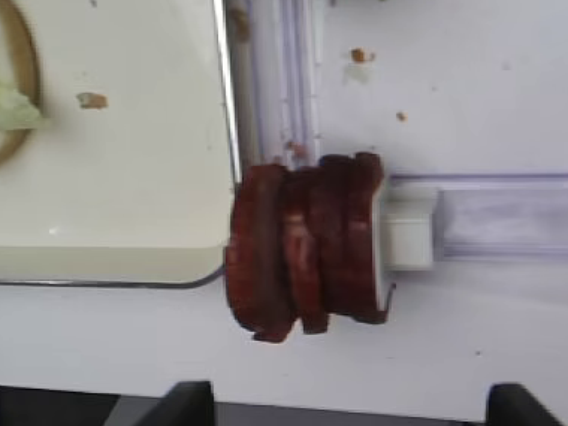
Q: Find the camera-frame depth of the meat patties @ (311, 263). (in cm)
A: Estimated at 24 cm.
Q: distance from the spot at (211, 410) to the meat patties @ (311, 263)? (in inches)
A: My estimate is 5 in.
